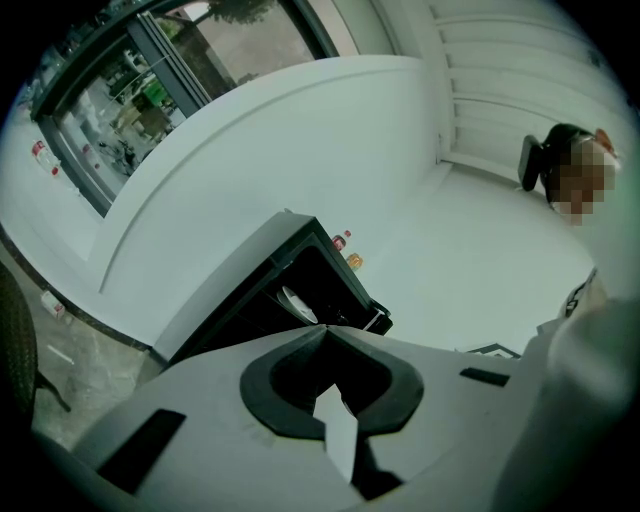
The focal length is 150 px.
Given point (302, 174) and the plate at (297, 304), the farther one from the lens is point (302, 174).
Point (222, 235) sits 47.1 centimetres from the camera.
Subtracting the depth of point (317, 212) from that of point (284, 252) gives -40.7 centimetres.
